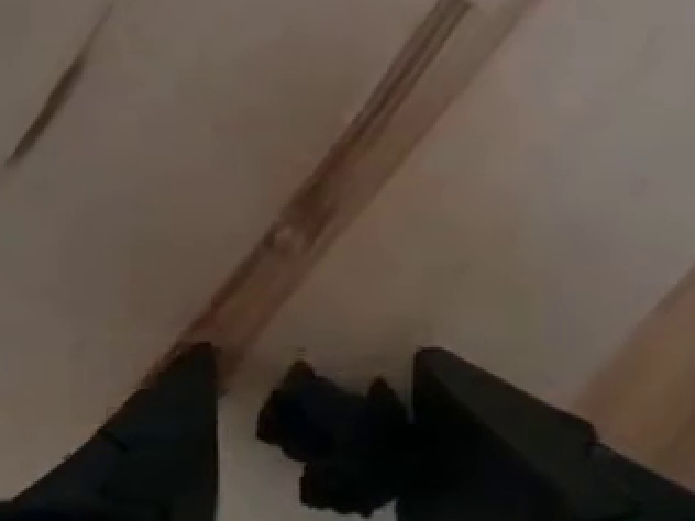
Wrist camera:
If you stretched a string from the spot at pixel (247, 75) straight to the spot at pixel (394, 405), how long would it be? (in inches) Answer in JSON. Answer: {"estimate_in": 2}
If you stretched a string from the spot at pixel (64, 16) straight to the spot at pixel (300, 322), how long would it be? (in inches) Answer in JSON. Answer: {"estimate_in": 2}
Is distance camera to the spot at pixel (247, 75) smaller than 5.5 inches? Answer in JSON. Answer: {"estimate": true}
Quick one: depth of the spot at pixel (394, 405)? (in inches) Answer in JSON. Answer: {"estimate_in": 4}
Estimate how far from the lens the spot at pixel (256, 209) is. (in inches) Answer in JSON. Answer: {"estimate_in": 4}
What's the z-distance of the spot at pixel (300, 322) from the camera? (in inches) Answer in JSON. Answer: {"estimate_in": 4}
